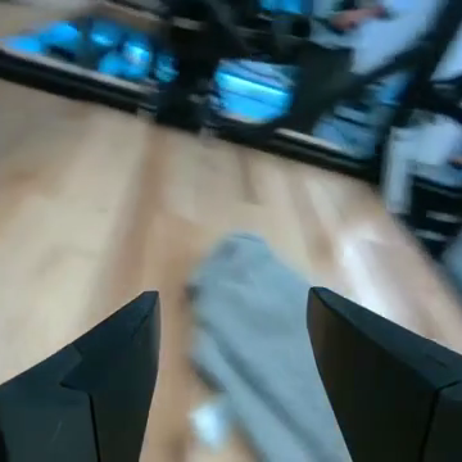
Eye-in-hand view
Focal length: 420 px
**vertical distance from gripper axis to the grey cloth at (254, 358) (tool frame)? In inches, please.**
Should be 5.1 in down.

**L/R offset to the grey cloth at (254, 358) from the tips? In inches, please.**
1.3 in to the right, approximately.

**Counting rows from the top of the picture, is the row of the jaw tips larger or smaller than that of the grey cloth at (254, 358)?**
The row number is smaller for the jaw tips.

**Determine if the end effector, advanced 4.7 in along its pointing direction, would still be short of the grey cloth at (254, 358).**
Yep.

